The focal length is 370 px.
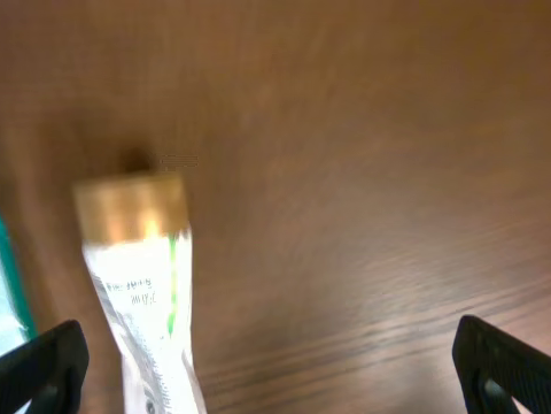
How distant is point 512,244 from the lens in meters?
0.256

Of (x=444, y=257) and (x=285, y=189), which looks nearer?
(x=285, y=189)

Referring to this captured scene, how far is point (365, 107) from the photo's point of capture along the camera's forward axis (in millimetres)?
225

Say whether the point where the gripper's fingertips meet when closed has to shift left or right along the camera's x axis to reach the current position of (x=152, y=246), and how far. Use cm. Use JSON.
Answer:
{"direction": "left", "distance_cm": 5.1}

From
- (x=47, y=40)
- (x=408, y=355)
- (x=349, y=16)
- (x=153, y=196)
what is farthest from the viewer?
(x=408, y=355)

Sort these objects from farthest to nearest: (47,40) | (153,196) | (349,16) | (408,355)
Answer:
(408,355) → (349,16) → (47,40) → (153,196)

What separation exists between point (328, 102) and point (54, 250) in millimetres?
172

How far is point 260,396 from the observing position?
0.735 ft

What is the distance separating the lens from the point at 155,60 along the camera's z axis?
0.198 meters

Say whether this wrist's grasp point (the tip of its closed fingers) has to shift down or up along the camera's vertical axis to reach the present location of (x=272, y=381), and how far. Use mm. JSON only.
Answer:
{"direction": "down", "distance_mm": 72}

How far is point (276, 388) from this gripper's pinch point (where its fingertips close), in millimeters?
151

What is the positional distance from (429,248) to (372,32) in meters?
0.139

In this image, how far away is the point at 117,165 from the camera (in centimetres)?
19.7

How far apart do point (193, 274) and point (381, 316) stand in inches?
4.79

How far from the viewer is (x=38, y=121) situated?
187 millimetres

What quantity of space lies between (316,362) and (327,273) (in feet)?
0.186

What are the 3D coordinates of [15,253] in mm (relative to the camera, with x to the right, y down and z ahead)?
(-134, 24, 189)

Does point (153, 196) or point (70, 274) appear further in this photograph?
point (70, 274)

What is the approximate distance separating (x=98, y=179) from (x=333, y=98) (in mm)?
140

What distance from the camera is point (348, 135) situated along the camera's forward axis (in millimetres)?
224

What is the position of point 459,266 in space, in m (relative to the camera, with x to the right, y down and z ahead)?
(0.123, 0.039, 0.248)

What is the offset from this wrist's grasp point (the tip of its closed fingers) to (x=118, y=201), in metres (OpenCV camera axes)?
(-0.063, -0.036, 0.058)

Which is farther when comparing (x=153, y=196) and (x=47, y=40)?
(x=47, y=40)

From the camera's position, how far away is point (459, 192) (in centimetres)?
24.4

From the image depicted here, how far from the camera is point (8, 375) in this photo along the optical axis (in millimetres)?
67

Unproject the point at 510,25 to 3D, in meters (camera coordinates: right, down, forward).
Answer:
(0.154, -0.119, 0.243)

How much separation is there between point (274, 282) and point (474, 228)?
139mm
